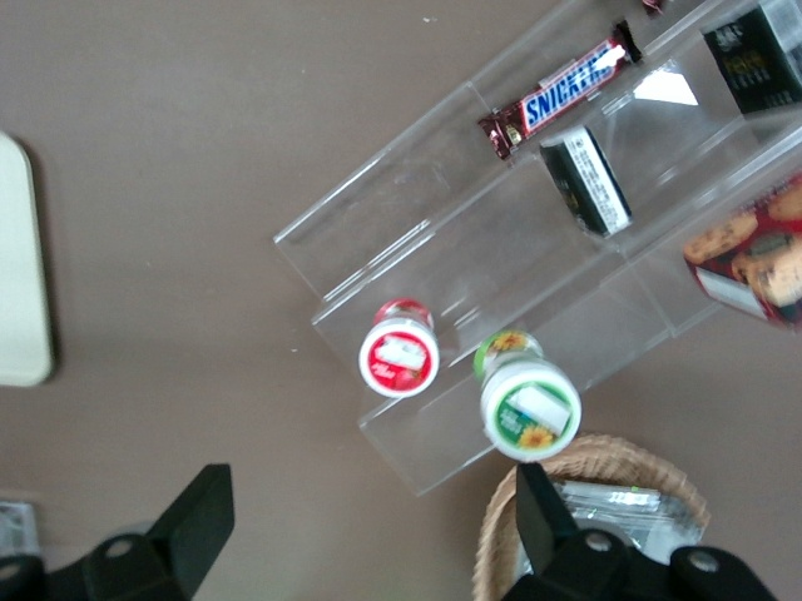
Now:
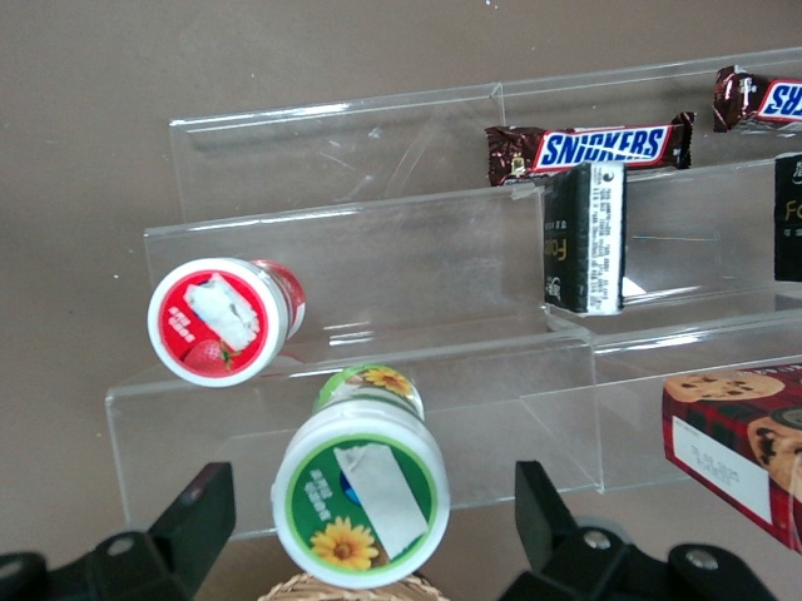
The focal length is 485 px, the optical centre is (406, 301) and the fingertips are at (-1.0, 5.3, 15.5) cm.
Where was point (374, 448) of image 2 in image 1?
[524, 389]
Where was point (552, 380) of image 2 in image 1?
[608, 284]
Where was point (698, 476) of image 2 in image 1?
[725, 303]
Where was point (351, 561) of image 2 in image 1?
[541, 445]
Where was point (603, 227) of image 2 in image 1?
[593, 176]
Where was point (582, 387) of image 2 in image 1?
[630, 280]
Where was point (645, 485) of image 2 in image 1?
[700, 320]
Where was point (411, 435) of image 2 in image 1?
[539, 371]
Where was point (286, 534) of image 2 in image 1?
[505, 446]
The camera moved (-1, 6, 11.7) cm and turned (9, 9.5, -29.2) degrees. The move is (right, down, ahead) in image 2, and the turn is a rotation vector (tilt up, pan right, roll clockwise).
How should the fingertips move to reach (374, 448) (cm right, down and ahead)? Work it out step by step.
Match in image 1: (524, 389)
Lens distortion: small
Without the rotation = (524, 389) rotated by (-9, -9.5, 29.2) degrees = (370, 494)
Shift in y = 494 - 448 = 46 px
Pixels from centre = 494 - 301 = 193 px
Depth = (focal length * move down - pixels from centre * move ahead) / shift = (485 * 6 - 193 * 11.7) / 46 = (2910 - 2258.1) / 46 = 651.9 / 46 = 14.2 cm
Right of the camera = (x - centre x) * depth / focal length = (374 - 406) * 14.2 / 485 = -0.9 cm
Down from the camera = (y - centre y) * depth / focal length = (448 - 301) * 14.2 / 485 = 4.3 cm
From the fingertips = (right, down, depth) - fingertips = (-0.9, 4.3, 14.2) - (-1.0, 5.3, 15.5) = (0.1, -1.0, -1.3) cm
Between the fingers? maybe
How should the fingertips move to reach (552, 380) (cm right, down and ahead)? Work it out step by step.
Match in image 1: (608, 284)
Lens distortion: small
Without the rotation = (608, 284) rotated by (-9, -9.5, 29.2) degrees = (490, 435)
Shift in x = 490 - 552 = -62 px
Pixels from centre = 490 - 406 = 84 px
Depth = (focal length * move right - pixels from centre * move ahead) / shift = (485 * (-1) - 84 * 11.7) / (-62) = (-485 - 982.8) / (-62) = -1467.8 / (-62) = 23.7 cm
Right of the camera = (x - centre x) * depth / focal length = (552 - 406) * 23.7 / 485 = 7.1 cm
Down from the camera = (y - centre y) * depth / focal length = (380 - 301) * 23.7 / 485 = 3.9 cm
From the fingertips = (right, down, depth) - fingertips = (7.1, 3.9, 23.7) - (-1.0, 5.3, 15.5) = (8.1, -1.4, 8.2) cm
Between the fingers? no
